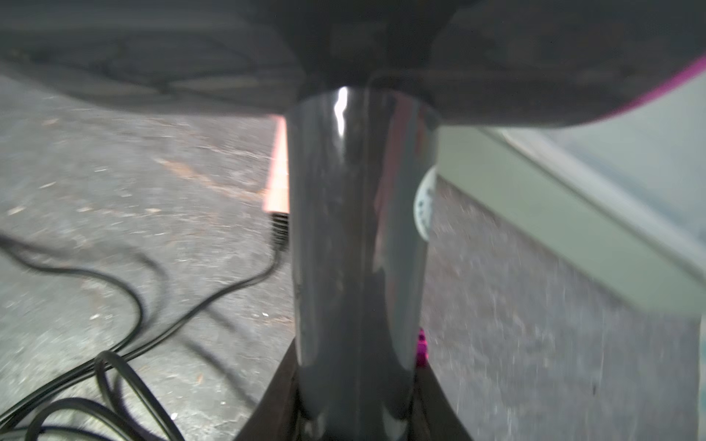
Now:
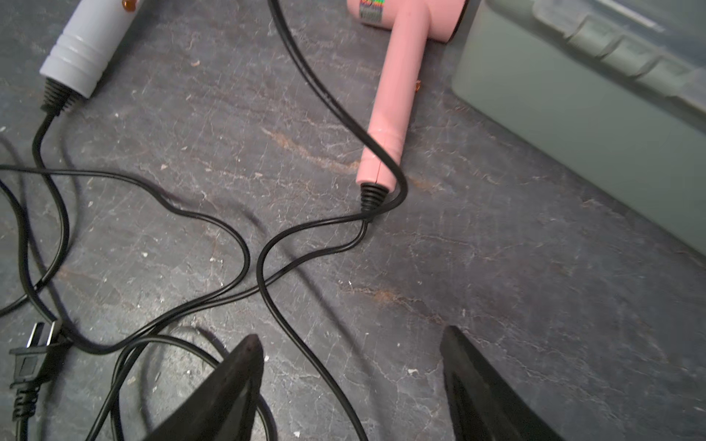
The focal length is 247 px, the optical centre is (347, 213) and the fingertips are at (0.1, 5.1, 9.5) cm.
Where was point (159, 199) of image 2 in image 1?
[10, 256]
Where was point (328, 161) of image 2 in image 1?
[236, 190]
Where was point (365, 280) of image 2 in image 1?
[282, 309]
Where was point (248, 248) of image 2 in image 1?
[143, 297]
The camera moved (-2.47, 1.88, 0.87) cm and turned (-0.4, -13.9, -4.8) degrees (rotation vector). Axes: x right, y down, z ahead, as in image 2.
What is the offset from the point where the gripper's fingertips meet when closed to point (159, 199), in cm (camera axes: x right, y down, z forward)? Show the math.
In image 1: (10, 256)
Lens distortion: small, but non-square pixels can throw off triangulation
Estimated depth ≈ 21.2 cm
Right of the camera = (x − centre x) × depth / focal length = (159 − 347) × 21.2 / 247 = -16.1 cm
Down from the camera = (y − centre y) × depth / focal length = (199 − 213) × 21.2 / 247 = -1.2 cm
From the fingertips = (right, down, depth) − fingertips = (-16.1, -1.2, 21.2) − (0.1, 5.1, 9.5) = (-16.2, -6.3, 11.7) cm
Would the fingertips close on that exact spot? no
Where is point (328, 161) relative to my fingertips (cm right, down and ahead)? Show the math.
In image 1: (236, 190)
Lens distortion: small
Corrected for the turn = (236, 190) rotated by (0.4, 13.9, 4.8) degrees = (304, 184)
Parallax in x = 304 − 328 = -24 px
Pixels from centre = 304 − 347 = -43 px
Depth = (focal length × move right − pixels from centre × move ahead) / parallax = (247 × (-2.47) − (-43) × 0.87) / (-24) = (-610.09 − (-37.41)) / (-24) = -572.68 / (-24) = 23.9 cm
Right of the camera ≈ -1.8 cm
Down from the camera ≈ -4.7 cm
From the fingertips = (right, down, depth) − fingertips = (-1.8, -4.7, 23.9) − (0.1, 5.1, 9.5) = (-1.9, -9.8, 14.4) cm
Would the fingertips close on that exact spot? no
